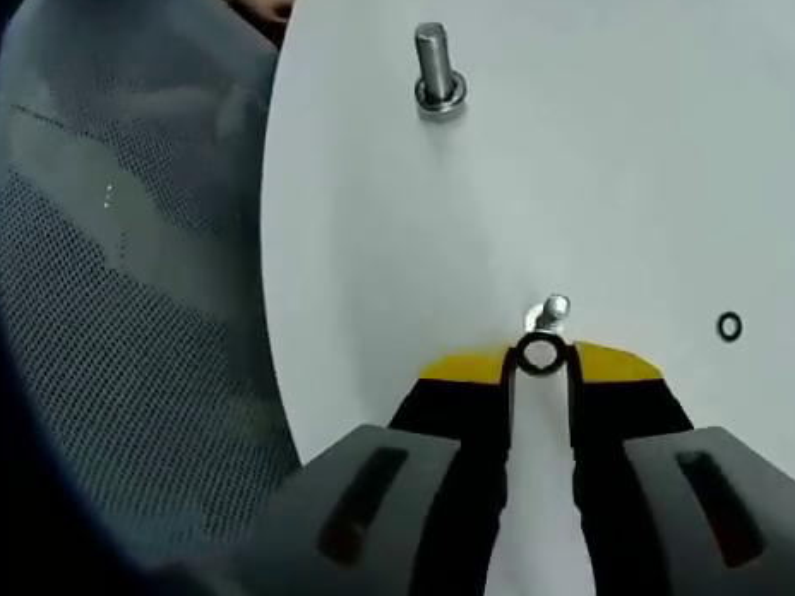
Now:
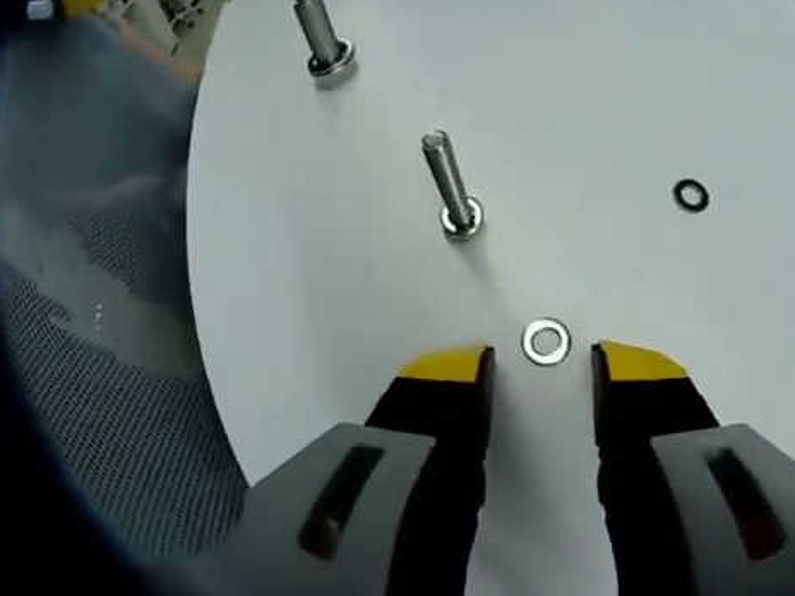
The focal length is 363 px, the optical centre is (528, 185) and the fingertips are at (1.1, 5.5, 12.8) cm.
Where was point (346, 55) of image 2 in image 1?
[458, 95]
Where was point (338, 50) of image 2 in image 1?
[450, 86]
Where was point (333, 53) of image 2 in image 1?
[444, 90]
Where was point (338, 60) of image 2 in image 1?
[449, 99]
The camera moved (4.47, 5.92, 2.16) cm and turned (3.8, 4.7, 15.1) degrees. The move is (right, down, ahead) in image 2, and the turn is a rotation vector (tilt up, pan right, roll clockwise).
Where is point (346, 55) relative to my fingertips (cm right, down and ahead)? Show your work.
Match in image 1: (458, 95)
Lens distortion: too large to triangulate
Depth by eye ≈ 21.7 cm
Right of the camera ≈ -12.6 cm
Down from the camera ≈ -9.0 cm
From the fingertips = (right, down, depth) - fingertips = (-12.6, -9.0, 21.7) - (1.1, 5.5, 12.8) = (-13.7, -14.5, 8.9) cm
Between the fingers? no
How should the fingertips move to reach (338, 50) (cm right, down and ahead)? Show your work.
Match in image 1: (450, 86)
Lens distortion: too large to triangulate
Depth by eye ≈ 21.4 cm
Right of the camera ≈ -13.2 cm
Down from the camera ≈ -9.4 cm
From the fingertips = (right, down, depth) - fingertips = (-13.2, -9.4, 21.4) - (1.1, 5.5, 12.8) = (-14.3, -14.9, 8.6) cm
Between the fingers? no
